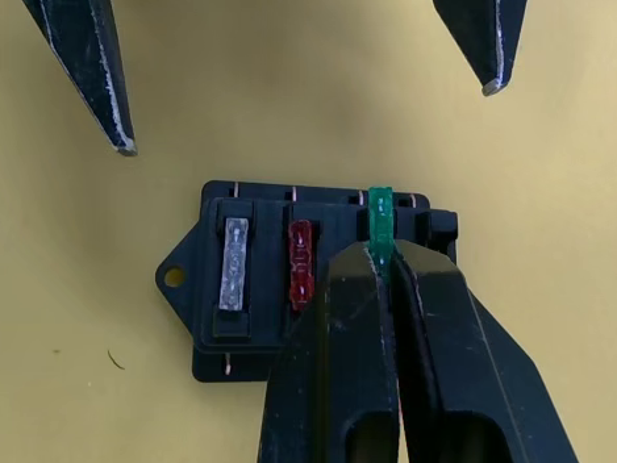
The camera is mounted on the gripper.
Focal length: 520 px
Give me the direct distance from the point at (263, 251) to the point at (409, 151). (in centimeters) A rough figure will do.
6
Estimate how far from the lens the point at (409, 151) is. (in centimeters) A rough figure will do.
15
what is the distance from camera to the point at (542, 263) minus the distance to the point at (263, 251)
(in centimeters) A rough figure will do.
2
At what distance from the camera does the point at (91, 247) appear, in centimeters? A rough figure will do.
13
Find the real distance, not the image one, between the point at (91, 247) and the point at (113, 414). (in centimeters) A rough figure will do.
4
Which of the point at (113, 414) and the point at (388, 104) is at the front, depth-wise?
point at (113, 414)
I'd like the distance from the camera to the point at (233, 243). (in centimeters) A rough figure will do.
13
